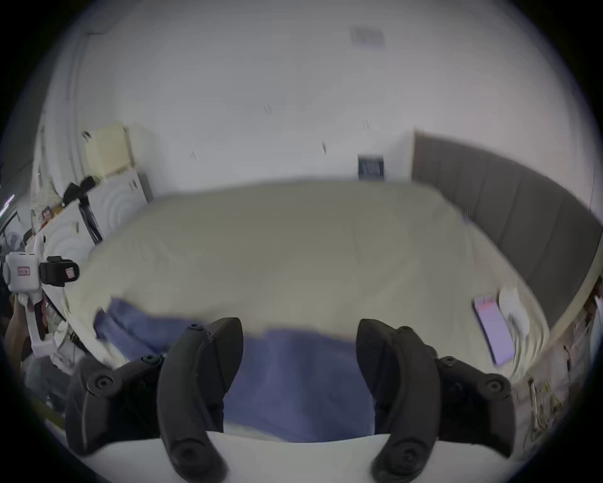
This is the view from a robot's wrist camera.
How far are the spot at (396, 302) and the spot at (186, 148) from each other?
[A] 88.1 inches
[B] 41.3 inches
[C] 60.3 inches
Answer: [C] 60.3 inches
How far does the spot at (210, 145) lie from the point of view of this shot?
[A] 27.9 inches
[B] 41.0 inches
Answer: [B] 41.0 inches
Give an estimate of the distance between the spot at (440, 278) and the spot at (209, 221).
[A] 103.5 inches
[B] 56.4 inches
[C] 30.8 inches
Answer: [C] 30.8 inches
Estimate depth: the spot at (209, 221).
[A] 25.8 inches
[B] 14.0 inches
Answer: [A] 25.8 inches
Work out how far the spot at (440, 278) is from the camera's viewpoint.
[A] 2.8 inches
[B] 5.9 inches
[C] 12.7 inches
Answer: [C] 12.7 inches
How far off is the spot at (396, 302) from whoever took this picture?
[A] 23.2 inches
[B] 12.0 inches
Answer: [B] 12.0 inches
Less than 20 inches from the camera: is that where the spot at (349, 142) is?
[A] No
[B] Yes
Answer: [A] No
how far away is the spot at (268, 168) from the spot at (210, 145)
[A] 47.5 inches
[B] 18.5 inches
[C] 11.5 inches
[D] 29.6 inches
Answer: [B] 18.5 inches
